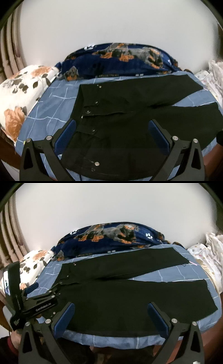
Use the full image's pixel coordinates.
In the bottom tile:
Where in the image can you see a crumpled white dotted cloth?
(209,255)

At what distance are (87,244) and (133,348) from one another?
575 millimetres

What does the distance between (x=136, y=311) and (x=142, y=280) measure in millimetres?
140

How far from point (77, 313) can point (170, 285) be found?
0.366m

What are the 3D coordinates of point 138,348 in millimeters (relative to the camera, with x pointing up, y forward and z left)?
(-201, 169, -78)

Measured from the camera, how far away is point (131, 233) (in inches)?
18.71

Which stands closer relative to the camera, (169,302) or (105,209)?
(169,302)

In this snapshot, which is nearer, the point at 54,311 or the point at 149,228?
the point at 54,311

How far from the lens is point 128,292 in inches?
11.71

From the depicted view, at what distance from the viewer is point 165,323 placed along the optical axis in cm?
6.1

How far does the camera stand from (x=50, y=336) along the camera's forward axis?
0.043 meters

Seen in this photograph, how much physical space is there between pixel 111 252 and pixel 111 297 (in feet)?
1.089

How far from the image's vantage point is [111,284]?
0.331 m

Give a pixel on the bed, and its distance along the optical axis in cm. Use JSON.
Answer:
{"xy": [125, 340], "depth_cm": 18.7}

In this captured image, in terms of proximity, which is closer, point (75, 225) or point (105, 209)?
point (105, 209)

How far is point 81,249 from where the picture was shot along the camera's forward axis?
1.717 feet

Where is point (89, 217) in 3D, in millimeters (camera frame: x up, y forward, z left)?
(471, 537, 169)

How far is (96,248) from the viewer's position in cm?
51.3

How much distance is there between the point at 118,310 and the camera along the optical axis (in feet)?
0.827
